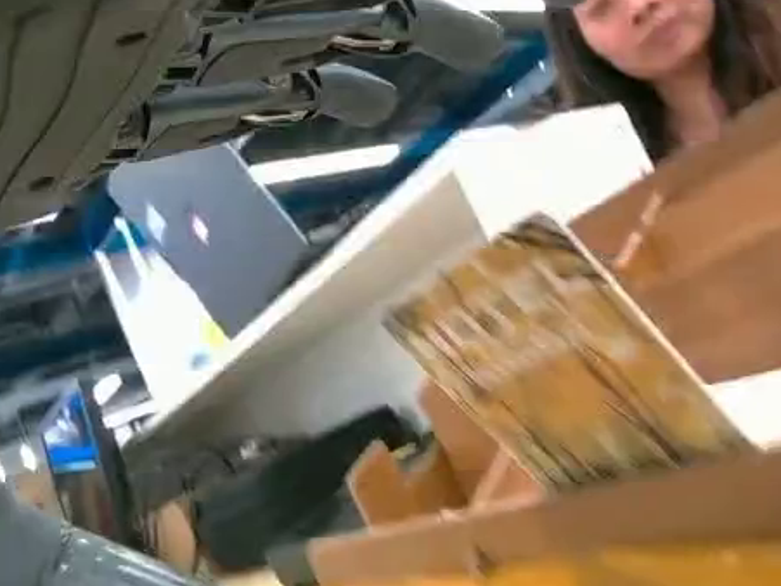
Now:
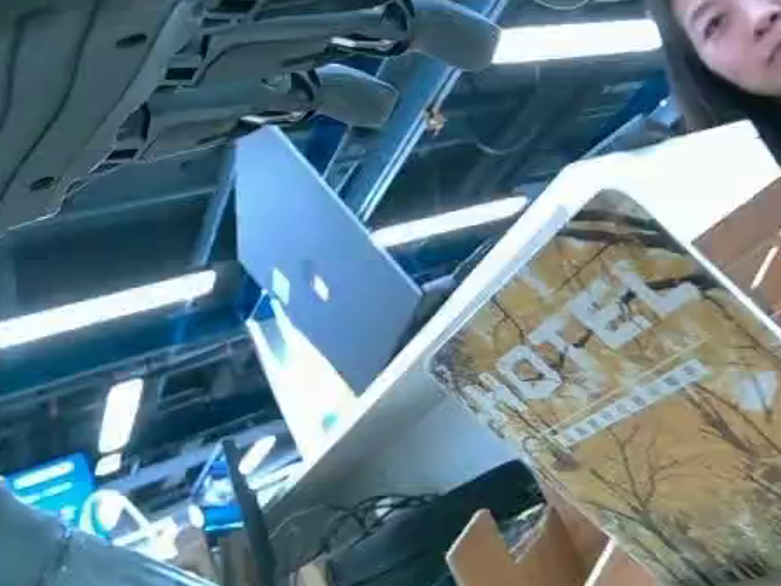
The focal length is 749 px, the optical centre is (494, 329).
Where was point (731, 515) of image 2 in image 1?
[596, 434]
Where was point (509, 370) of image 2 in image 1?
[448, 326]
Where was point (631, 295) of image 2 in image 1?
[545, 281]
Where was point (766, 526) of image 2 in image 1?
[618, 441]
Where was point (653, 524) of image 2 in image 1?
[541, 441]
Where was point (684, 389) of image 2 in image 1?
[574, 346]
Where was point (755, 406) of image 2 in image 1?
[620, 358]
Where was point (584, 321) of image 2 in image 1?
[510, 297]
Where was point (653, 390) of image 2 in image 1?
[553, 346]
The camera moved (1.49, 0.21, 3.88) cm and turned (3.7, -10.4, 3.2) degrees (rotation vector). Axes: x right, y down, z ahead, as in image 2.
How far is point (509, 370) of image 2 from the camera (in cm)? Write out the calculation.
Match in image 1: (448, 326)
Lens distortion: small
With the camera's turn undone = (448, 326) rotated by (-3.7, 10.4, -3.2) degrees = (586, 373)
Disparity in x = 586 - 509 = 77 px
Pixels from centre = 586 - 494 = 92 px
Depth = (focal length * move right - pixels from centre * move ahead) / disparity = (749 * 1.49 - 92 * 3.88) / 77 = (1116.01 - 356.96) / 77 = 759.05 / 77 = 9.9 cm
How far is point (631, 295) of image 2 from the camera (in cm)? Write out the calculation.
Match in image 1: (545, 281)
Lens distortion: small
With the camera's turn undone = (545, 281) rotated by (-3.7, 10.4, -3.2) degrees = (683, 322)
Disparity in x = 683 - 631 = 52 px
Pixels from centre = 683 - 494 = 189 px
Depth = (focal length * move right - pixels from centre * move ahead) / disparity = (749 * 1.49 - 189 * 3.88) / 52 = (1116.01 - 733.32) / 52 = 382.69 / 52 = 7.4 cm
